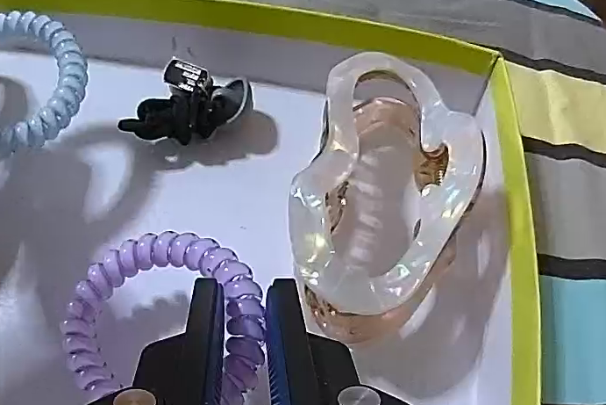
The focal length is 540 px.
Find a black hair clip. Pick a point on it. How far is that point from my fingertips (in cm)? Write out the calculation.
Where the fingertips would meet: at (244, 310), depth ~ 12.9 cm
Black hair clip: at (196, 108), depth ~ 17.4 cm
Forward = object depth - fingertip depth = 17.4 - 12.9 = 4.5 cm
Right of the fingertips ~ -1.5 cm
Down from the fingertips ~ -5.4 cm
Straight-line distance = sqrt(forward**2 + right**2 + down**2) = sqrt(4.5**2 + (-1.5)**2 + (-5.4)**2) = 7.2 cm
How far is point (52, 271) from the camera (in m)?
0.155
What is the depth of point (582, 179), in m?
0.177
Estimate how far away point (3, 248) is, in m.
0.159
